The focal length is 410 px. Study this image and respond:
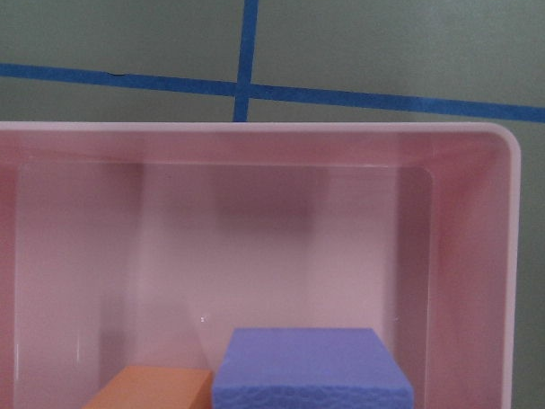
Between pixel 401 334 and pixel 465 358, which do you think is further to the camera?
pixel 401 334

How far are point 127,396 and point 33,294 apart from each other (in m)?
0.12

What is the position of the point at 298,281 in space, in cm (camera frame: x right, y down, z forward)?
(1.8, 5.4, 28.7)

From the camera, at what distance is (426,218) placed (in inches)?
10.90

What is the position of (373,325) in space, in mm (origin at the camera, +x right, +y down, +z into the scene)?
(69, 83, 282)

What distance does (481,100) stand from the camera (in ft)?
0.90

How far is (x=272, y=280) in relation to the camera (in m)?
0.29

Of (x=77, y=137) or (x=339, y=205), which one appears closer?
(x=77, y=137)

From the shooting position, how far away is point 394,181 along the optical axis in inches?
10.98

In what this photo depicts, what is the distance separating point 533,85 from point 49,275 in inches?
14.34

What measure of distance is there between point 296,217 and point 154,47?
16.1 cm

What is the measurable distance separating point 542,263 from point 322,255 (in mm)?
144

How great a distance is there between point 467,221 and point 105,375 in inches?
10.57

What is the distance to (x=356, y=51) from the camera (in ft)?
0.93

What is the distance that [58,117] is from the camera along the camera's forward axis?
310 mm

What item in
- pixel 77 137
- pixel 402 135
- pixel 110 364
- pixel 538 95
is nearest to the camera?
pixel 402 135

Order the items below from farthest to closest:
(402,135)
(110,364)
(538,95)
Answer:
(110,364), (538,95), (402,135)

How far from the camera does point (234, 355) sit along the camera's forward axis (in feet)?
0.65

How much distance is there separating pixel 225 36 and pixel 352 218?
0.514 feet

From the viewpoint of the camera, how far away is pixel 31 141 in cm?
23.5

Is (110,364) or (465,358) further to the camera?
(110,364)

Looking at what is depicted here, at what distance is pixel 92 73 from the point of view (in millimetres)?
306

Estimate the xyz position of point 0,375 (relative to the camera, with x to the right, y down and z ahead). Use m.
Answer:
(-0.200, 0.126, 0.302)
